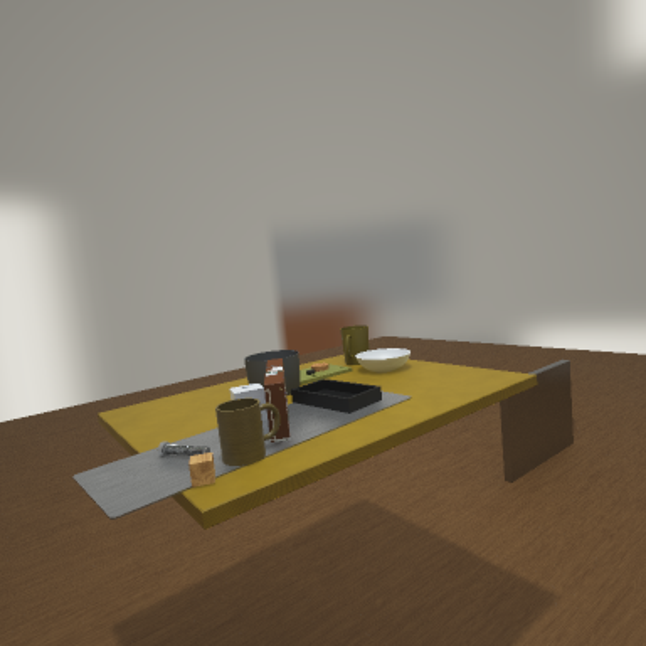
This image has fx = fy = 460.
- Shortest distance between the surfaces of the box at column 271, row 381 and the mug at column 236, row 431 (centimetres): 1.2
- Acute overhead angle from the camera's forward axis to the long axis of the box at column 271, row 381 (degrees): 5
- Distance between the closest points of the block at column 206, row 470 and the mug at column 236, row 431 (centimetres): 3.0
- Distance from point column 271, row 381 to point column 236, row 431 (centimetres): 13.1
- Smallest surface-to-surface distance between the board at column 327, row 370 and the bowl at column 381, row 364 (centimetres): 3.0
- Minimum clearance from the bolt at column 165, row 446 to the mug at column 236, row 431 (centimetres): 2.4
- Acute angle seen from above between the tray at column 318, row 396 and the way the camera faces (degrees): 43
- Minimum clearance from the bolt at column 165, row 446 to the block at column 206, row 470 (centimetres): 6.1
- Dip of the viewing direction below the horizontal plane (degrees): 6
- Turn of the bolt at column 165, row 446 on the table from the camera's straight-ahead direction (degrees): 66
